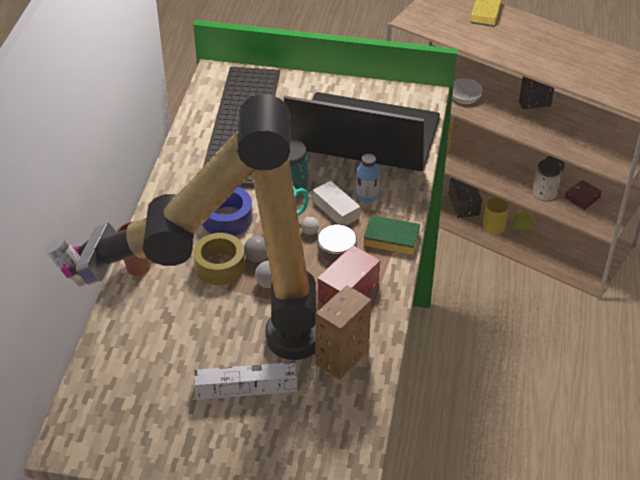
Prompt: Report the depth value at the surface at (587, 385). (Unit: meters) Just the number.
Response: 3.29

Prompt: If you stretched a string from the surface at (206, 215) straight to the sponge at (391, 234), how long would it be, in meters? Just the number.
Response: 0.60

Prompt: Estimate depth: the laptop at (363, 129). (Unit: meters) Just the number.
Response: 2.59

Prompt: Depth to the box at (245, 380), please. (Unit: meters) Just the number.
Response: 2.19

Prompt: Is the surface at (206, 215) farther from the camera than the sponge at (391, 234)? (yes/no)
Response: no

